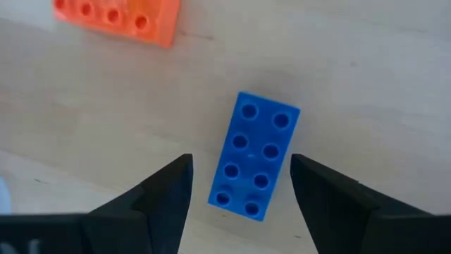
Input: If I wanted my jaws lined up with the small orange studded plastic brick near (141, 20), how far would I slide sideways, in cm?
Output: Something like 5.6 cm left.
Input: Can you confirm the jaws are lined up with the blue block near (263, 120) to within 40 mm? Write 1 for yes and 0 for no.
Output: 1
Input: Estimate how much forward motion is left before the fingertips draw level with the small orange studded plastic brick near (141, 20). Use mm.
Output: About 42 mm, forward only.
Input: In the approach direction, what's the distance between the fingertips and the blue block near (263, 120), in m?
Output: 0.012 m from the fingertips.
